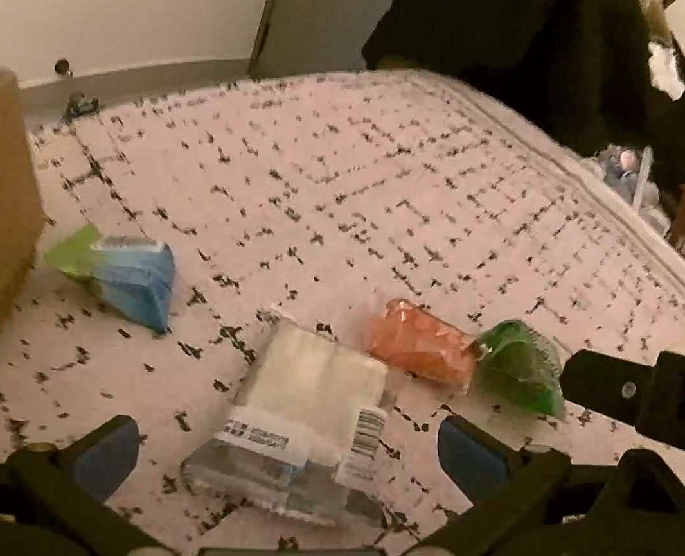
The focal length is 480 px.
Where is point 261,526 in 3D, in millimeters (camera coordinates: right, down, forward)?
(-27, 86, 148)

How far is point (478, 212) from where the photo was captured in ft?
1.107

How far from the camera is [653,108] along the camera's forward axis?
0.538 m

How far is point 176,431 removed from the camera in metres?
0.163

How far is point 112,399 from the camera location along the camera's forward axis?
0.163 meters

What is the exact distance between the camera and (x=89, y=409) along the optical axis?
156mm

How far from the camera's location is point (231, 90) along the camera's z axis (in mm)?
347

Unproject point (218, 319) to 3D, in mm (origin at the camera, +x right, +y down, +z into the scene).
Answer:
(-55, 18, 207)

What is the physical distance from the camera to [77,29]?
0.980m

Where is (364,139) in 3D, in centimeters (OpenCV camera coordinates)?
(1.8, -10.7, 36.2)

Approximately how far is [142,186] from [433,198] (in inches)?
7.58

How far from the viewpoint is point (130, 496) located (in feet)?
0.460

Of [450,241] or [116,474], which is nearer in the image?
[116,474]

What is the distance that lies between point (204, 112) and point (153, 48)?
1129 mm

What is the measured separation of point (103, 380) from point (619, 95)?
0.655 metres

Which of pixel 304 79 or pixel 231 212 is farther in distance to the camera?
pixel 304 79

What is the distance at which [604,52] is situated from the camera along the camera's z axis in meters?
0.462

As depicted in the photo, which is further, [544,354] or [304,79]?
[304,79]

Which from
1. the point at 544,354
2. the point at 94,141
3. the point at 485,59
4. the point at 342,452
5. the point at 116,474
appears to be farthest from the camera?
the point at 485,59

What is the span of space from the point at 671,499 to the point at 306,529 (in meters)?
0.123

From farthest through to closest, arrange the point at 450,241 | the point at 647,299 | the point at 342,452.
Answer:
the point at 647,299
the point at 450,241
the point at 342,452

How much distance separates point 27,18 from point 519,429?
1276 millimetres

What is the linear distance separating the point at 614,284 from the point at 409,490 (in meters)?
0.263
